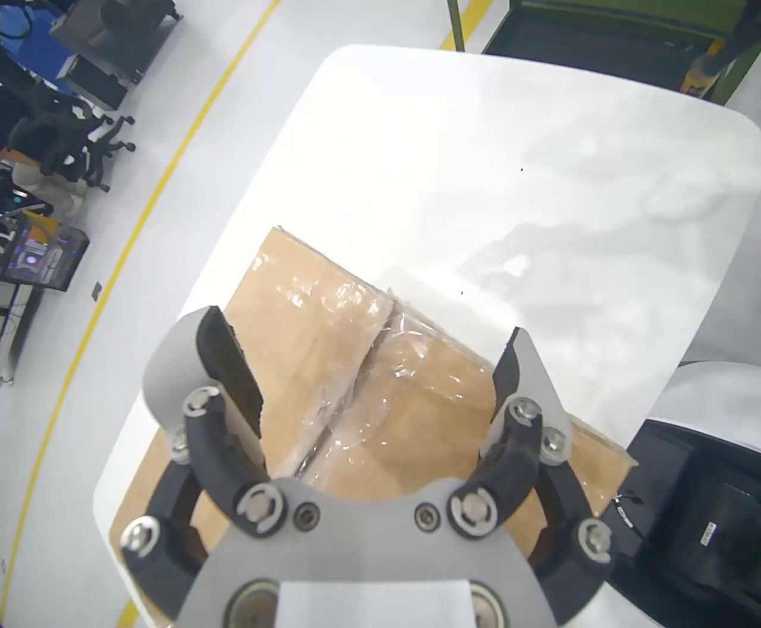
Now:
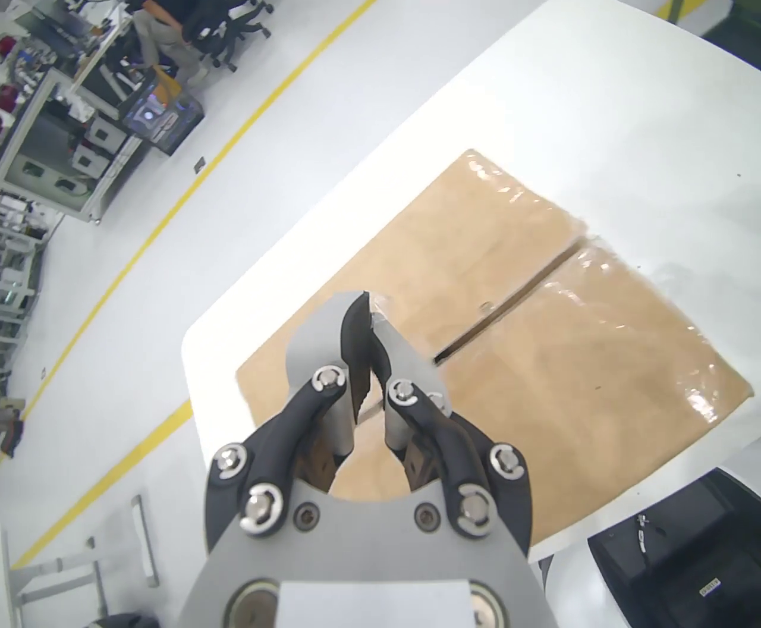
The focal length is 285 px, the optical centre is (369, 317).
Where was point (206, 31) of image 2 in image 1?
[69, 159]
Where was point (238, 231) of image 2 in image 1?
[154, 344]
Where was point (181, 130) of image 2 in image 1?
[70, 262]
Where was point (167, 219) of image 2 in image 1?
[79, 355]
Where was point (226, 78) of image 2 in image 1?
[103, 198]
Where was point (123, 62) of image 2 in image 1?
out of view
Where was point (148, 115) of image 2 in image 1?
[31, 259]
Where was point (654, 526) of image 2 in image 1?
[628, 497]
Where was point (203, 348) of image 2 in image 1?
[113, 508]
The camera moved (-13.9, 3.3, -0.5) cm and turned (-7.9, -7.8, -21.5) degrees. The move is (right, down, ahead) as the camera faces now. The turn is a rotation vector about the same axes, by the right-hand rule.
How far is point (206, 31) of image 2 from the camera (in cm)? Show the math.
Same point in image 1: (69, 159)
Lens distortion: too large to triangulate
Depth ≈ 208.1 cm
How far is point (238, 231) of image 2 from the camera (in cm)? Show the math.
Same point in image 1: (154, 344)
Lens distortion: too large to triangulate
Depth ≈ 163.6 cm
